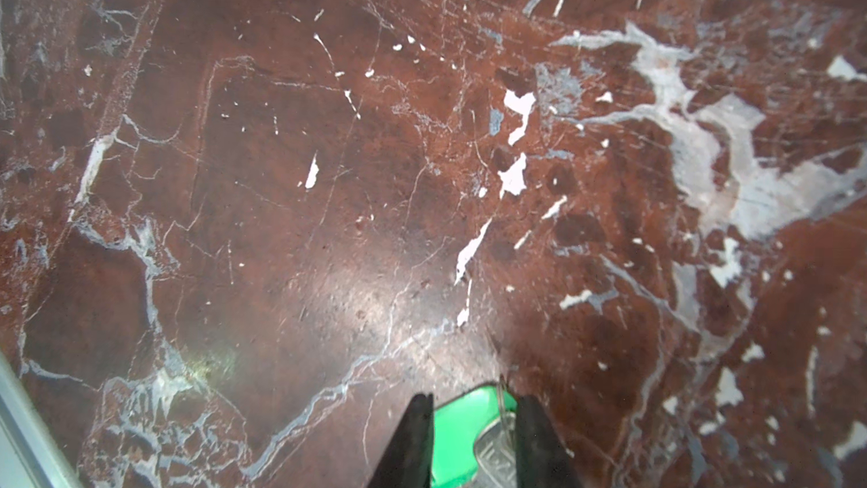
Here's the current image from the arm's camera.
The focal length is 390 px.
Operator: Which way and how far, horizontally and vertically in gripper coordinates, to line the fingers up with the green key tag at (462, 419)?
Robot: You'd move 1mm left and 32mm down.
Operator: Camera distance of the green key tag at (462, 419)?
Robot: Its depth is about 127mm.
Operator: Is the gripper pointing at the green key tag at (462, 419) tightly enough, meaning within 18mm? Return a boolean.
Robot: False
